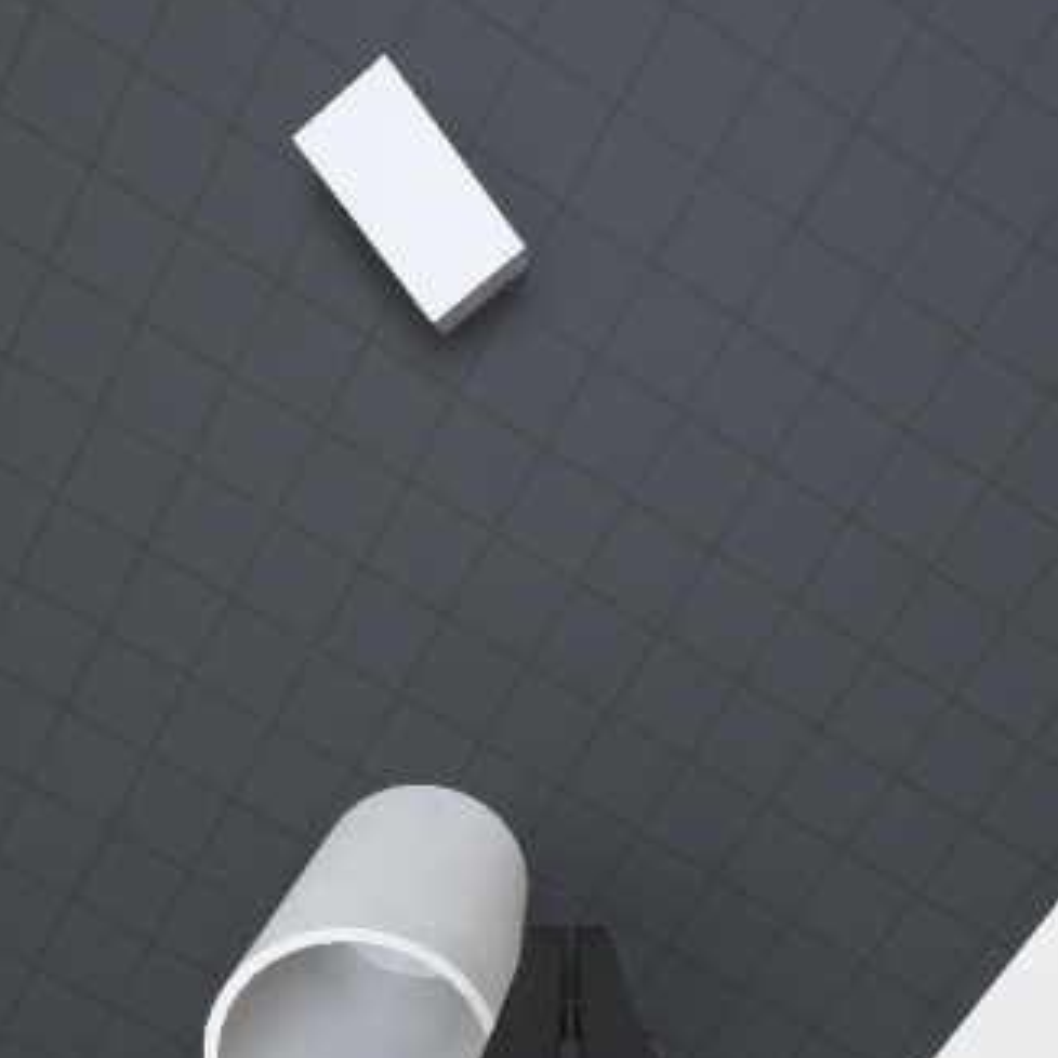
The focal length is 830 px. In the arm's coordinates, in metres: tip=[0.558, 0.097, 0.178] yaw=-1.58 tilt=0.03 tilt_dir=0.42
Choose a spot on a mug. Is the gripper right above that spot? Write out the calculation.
Mug: at (361, 1017)
Spot straight below the gripper: (572, 742)
Error right in the picture ~ -0.062 m
Error up in the picture ~ -0.074 m
Picture right, in the arm's axes = (cos(yaw), sin(yaw)) = (cos(-1.58), sin(-1.58)) = (-0.009, -1.000)
Picture up, in the arm's axes = (-sin(yaw), cos(yaw)) = (1.000, -0.009)
Move = error right * picture right + error up * picture up = -0.062 * (-0.009, -1.000) + (-0.074) * (1.000, -0.009) = (-0.073, 0.063) m
Target = tip + move = (0.558, 0.097) + (-0.073, 0.063) = (0.485, 0.160) m
Distance to move = sqrt((-0.073)**2 + 0.063**2) = 0.096 m
Lined up (within 0.02 m)? 0.096 >= 0.02, so no
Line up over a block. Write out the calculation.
Block: at (413, 196)
Spot straight below the gripper: (572, 742)
Error right in the picture ~ -0.038 m
Error up in the picture ~ 0.151 m
Picture right, in the arm's axes = (cos(yaw), sin(yaw)) = (cos(-1.58), sin(-1.58)) = (-0.009, -1.000)
Picture up, in the arm's axes = (-sin(yaw), cos(yaw)) = (1.000, -0.009)
Move = error right * picture right + error up * picture up = -0.038 * (-0.009, -1.000) + 0.151 * (1.000, -0.009) = (0.151, 0.037) m
Target = tip + move = (0.558, 0.097) + (0.151, 0.037) = (0.709, 0.134) m
Distance to move = sqrt(0.151**2 + 0.037**2) = 0.155 m
Lined up before the move (within 0.02 m)? 0.155 >= 0.02, so no
